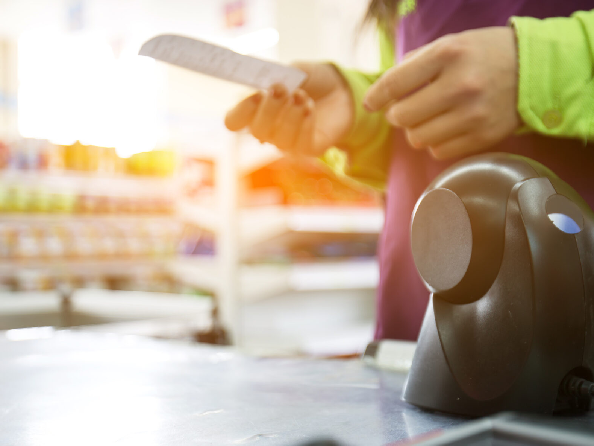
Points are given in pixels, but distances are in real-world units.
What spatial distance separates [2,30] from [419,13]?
927cm

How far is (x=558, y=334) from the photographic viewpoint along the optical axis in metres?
0.46

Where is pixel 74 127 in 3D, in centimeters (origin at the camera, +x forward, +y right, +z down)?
(1046, -349, -149)

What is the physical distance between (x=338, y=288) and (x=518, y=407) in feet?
8.48

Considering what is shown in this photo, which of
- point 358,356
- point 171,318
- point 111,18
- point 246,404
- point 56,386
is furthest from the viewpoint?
point 111,18

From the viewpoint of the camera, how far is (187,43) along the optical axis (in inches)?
24.5

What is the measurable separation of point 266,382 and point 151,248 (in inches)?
145

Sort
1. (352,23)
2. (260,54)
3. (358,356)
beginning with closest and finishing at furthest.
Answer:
(358,356), (352,23), (260,54)

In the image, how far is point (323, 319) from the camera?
10.1 ft

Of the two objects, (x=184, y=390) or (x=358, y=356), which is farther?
(x=358, y=356)

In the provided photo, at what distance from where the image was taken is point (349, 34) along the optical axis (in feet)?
13.1

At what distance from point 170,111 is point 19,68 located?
2.45 meters

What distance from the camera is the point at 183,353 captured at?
916 millimetres

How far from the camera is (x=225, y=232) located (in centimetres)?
289

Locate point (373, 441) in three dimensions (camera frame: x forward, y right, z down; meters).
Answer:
(0.42, 0.05, 0.14)

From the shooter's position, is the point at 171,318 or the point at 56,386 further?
the point at 171,318

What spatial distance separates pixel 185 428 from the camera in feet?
1.58

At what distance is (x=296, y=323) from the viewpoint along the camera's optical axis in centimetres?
297

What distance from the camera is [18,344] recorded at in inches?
43.0

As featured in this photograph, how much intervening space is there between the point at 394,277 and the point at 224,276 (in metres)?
2.08

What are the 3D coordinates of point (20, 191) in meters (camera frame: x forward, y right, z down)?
(3.99, -1.65, -0.19)

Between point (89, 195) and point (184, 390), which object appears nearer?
point (184, 390)

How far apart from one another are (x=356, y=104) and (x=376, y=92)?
24 cm
